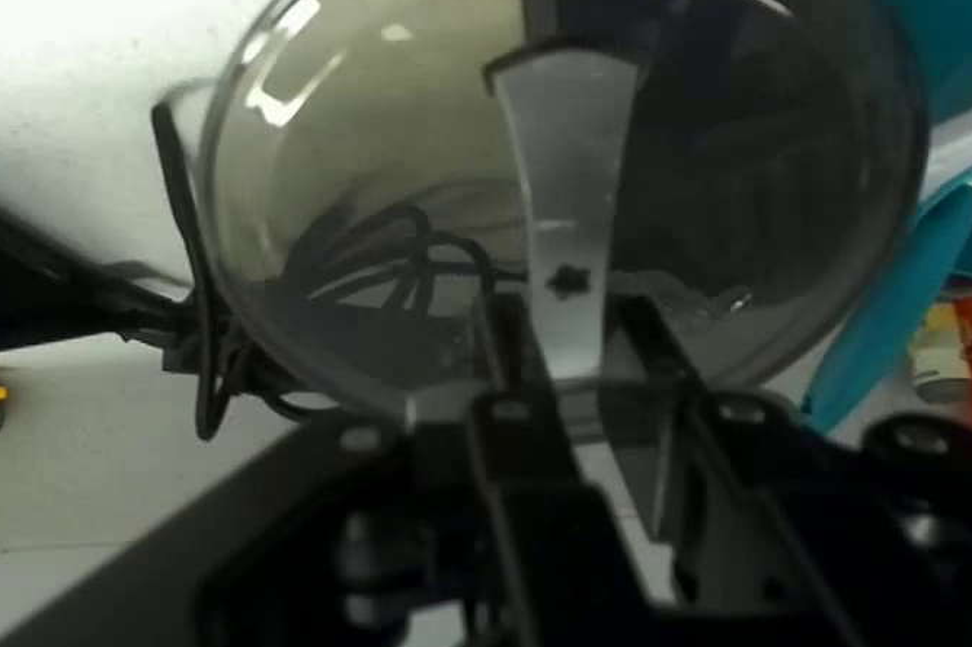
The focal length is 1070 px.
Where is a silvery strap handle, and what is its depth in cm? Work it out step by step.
Pixel: (575, 138)
Opposite edges: (560, 49), (606, 320)
Span in pixels = sqrt((606 - 560)**2 + (320 - 49)**2) = 275 px
Actual span ~ 4.2 cm
Depth = focal length * actual span / span in pixels = 1070 * 4.2 / 275 = 16.3 cm
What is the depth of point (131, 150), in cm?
40.8
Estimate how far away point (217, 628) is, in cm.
9.3
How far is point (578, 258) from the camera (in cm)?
16.5
